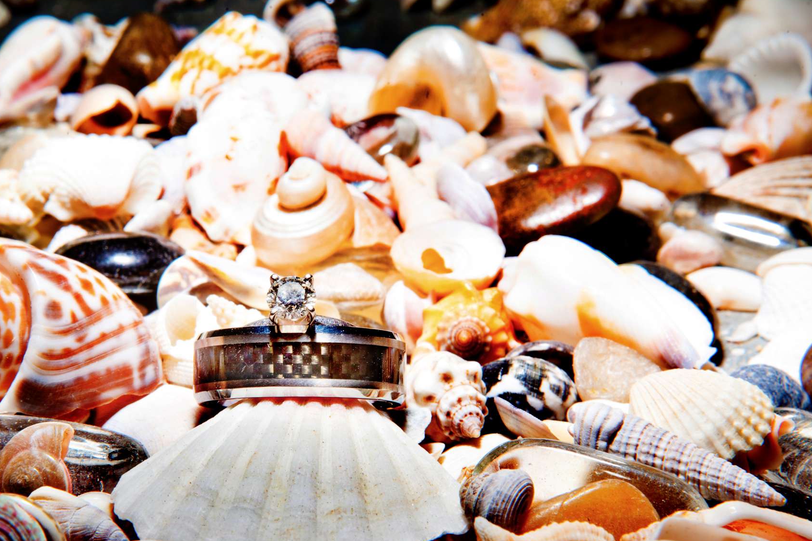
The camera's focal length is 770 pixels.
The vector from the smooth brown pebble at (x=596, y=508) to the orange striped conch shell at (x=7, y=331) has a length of 0.068 m.
